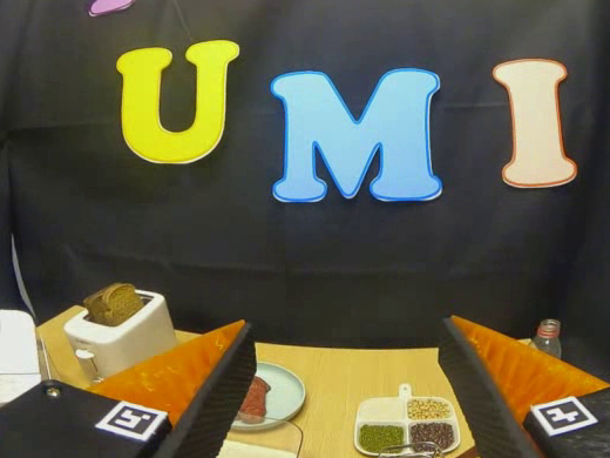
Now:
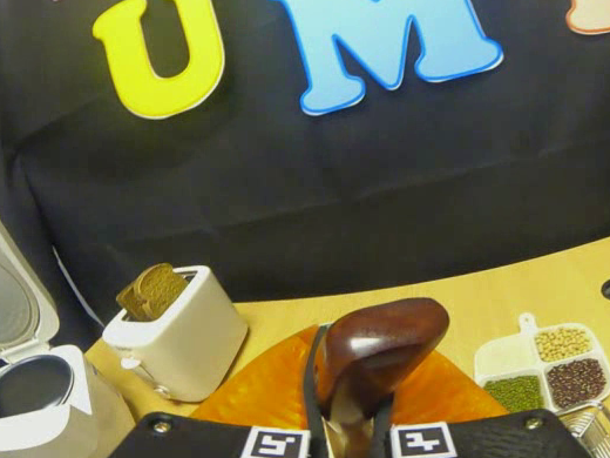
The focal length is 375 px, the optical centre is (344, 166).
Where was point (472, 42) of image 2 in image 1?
[420, 176]
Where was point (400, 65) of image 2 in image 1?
[359, 180]
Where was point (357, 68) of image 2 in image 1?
[325, 174]
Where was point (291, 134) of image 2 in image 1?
[257, 209]
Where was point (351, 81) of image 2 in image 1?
[317, 183]
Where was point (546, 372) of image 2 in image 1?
[410, 426]
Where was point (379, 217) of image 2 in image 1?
[306, 290]
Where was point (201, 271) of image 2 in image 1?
[156, 298]
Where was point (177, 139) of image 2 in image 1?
[161, 181]
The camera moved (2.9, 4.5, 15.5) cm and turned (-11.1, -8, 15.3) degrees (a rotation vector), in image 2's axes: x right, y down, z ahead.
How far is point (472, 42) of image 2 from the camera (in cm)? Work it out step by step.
In image 1: (420, 176)
Lens distortion: too large to triangulate
Estimated depth ≈ 56.2 cm
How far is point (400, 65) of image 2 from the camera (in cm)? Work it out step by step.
In image 1: (359, 180)
Lens distortion: too large to triangulate
Estimated depth ≈ 59.6 cm
